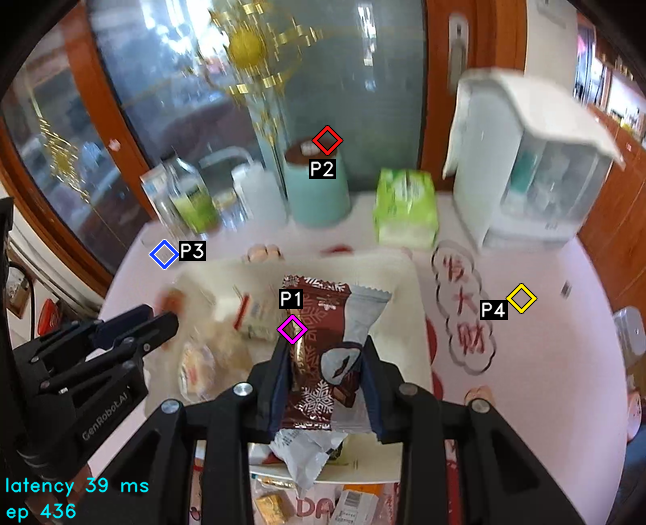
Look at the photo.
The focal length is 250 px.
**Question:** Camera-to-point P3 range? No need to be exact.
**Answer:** About 43 centimetres.

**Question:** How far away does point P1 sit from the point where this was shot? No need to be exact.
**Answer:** About 10 centimetres.

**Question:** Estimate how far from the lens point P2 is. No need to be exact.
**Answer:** About 37 centimetres.

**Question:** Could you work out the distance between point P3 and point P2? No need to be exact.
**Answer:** About 38 centimetres.

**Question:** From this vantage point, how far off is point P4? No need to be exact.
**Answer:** About 31 centimetres.

